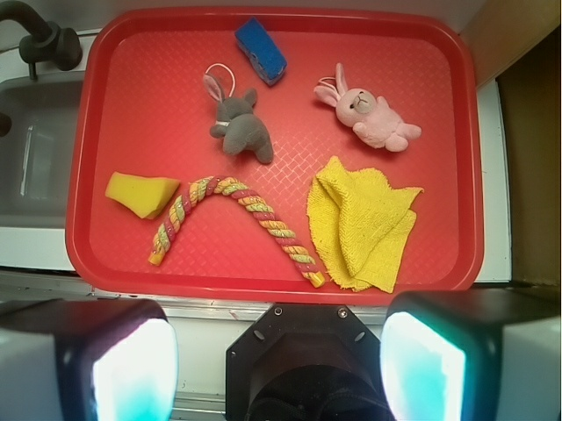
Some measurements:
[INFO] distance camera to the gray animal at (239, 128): 0.252 meters.
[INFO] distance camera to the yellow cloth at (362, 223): 0.262 meters.
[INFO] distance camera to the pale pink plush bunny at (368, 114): 0.266 meters.
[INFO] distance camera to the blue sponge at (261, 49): 0.285 meters.
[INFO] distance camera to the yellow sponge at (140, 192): 0.266 meters.
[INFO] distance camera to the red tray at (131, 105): 0.305 meters.
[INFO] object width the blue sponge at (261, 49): 0.030 meters.
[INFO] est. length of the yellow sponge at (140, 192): 0.060 meters.
